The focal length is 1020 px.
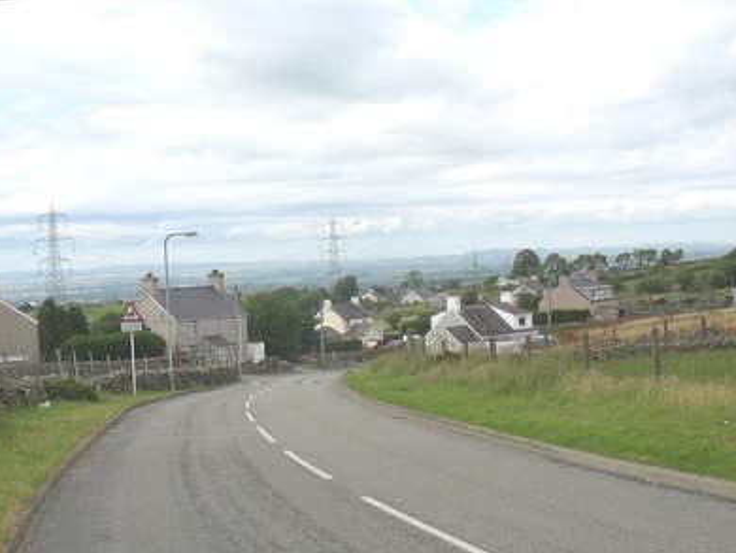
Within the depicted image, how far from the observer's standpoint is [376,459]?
52.4 ft

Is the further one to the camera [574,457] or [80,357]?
[80,357]

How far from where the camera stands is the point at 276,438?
20611 mm

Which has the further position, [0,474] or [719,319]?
[719,319]

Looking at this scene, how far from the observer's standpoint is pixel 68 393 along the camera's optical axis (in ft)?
117

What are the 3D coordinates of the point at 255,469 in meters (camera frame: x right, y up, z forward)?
(-1.73, -2.97, 15.73)

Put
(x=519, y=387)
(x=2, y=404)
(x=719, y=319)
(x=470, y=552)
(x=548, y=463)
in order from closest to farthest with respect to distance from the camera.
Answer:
1. (x=470, y=552)
2. (x=548, y=463)
3. (x=519, y=387)
4. (x=2, y=404)
5. (x=719, y=319)

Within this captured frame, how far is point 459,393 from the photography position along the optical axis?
1031 inches

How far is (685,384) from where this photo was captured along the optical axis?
17.7 meters

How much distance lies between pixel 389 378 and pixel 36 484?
947 inches

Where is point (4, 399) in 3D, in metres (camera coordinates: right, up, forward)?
(-10.16, -3.44, 28.22)

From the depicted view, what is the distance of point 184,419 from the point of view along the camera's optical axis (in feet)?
92.7

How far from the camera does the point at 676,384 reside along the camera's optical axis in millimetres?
17733

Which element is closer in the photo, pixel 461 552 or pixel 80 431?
pixel 461 552

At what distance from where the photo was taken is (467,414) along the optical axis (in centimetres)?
2174

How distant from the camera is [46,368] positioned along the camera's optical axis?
47.3m

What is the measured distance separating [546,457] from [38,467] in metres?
8.06

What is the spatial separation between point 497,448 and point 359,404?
1327 cm

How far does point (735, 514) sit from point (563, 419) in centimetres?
788

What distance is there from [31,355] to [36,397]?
47.9m

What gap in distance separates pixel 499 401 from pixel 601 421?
5.86 metres

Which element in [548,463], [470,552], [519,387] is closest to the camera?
[470,552]

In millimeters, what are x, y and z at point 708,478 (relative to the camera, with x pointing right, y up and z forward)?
(3851, -2289, 11831)
